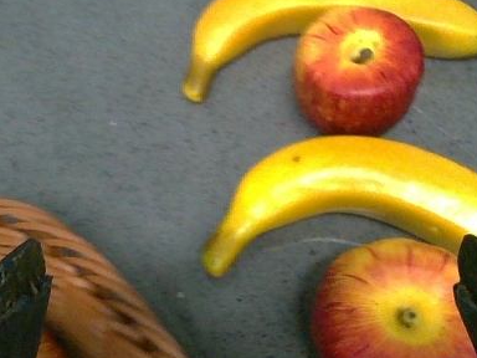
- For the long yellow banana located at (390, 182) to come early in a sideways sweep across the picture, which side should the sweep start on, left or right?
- Right.
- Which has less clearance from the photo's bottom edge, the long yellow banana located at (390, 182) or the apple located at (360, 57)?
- The long yellow banana.
